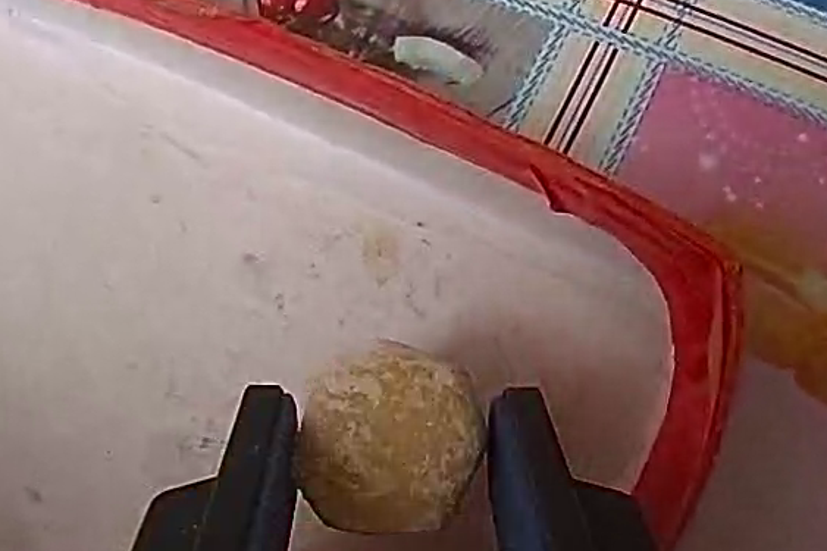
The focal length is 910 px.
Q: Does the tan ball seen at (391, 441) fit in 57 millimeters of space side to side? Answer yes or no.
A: yes
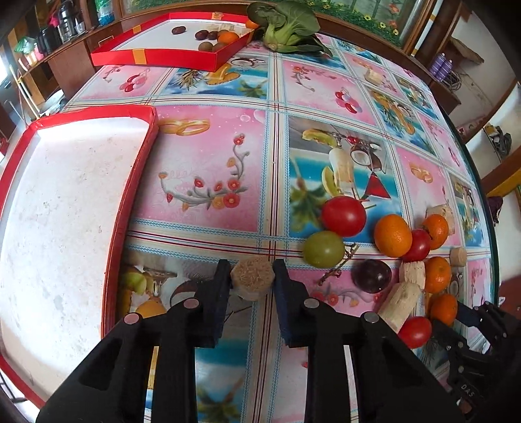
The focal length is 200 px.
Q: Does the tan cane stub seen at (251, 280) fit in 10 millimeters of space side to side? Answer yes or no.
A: no
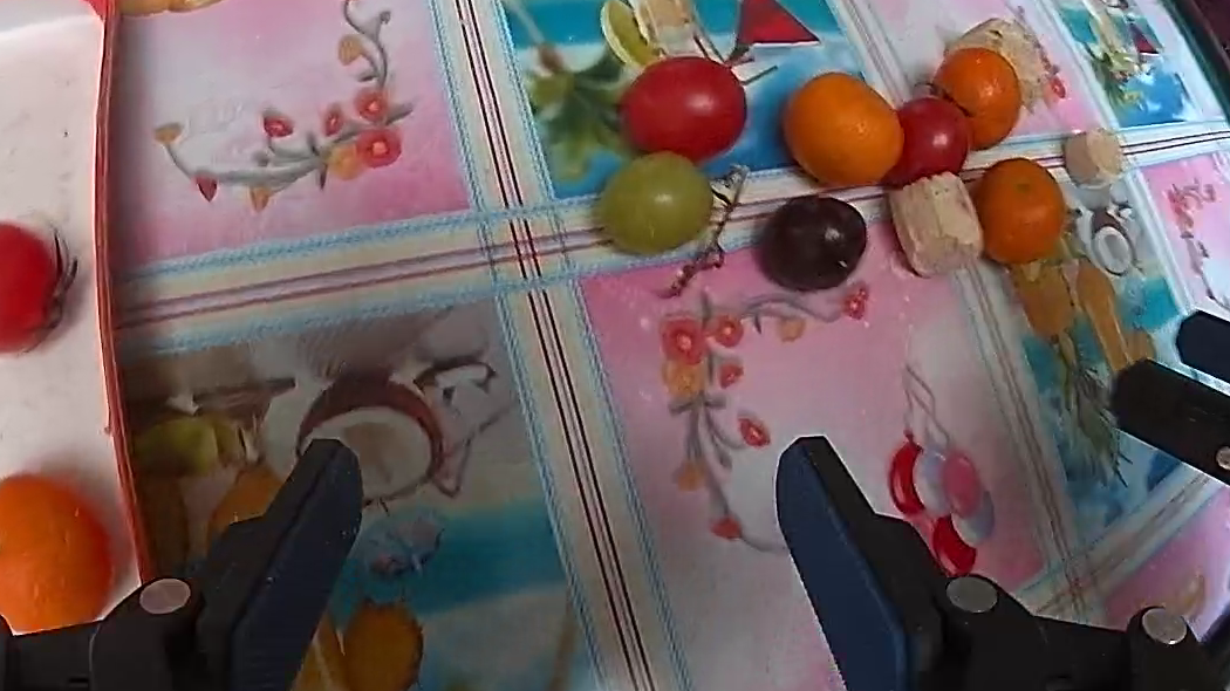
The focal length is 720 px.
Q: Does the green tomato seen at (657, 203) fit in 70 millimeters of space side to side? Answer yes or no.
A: yes
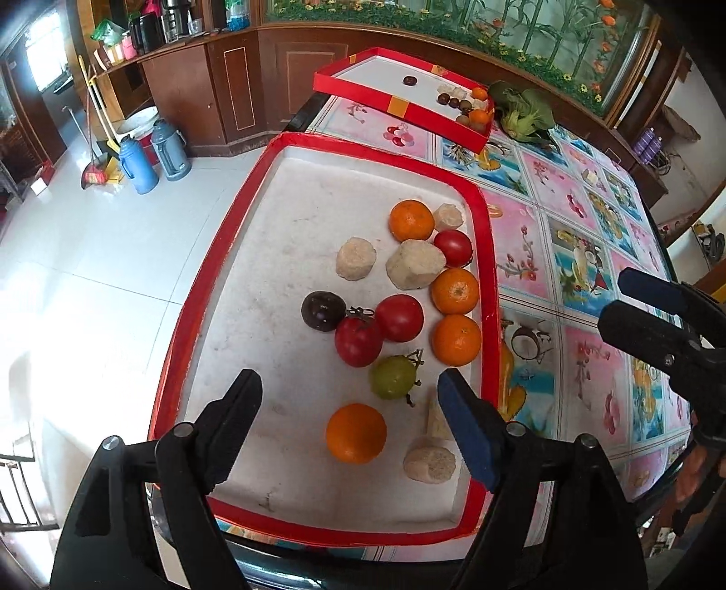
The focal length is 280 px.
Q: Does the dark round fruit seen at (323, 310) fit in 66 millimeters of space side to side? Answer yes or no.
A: yes
